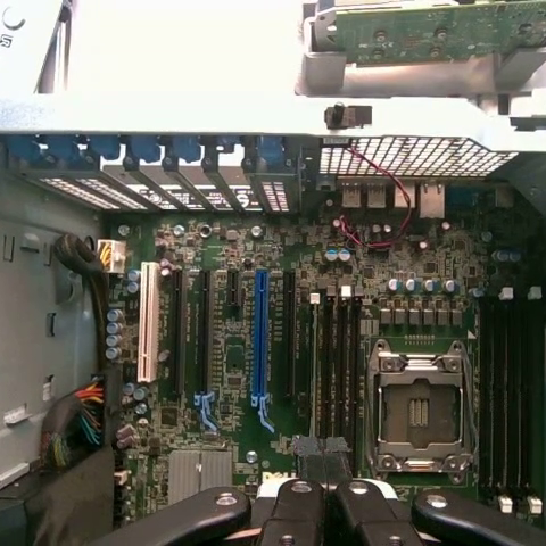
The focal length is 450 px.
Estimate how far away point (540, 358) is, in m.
0.329
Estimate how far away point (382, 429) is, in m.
0.325
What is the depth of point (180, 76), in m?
0.356
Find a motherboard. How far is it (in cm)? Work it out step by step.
Position in the image: (289, 332)
Opposite edges: (112, 360), (535, 344)
Apparent span = sqrt((535 - 112)^2 + (360 - 344)^2) = 423 px
True span ≈ 31.4 cm
Depth = focal length * true span / apparent span = 450 * 31.4 / 423 = 33.4 cm
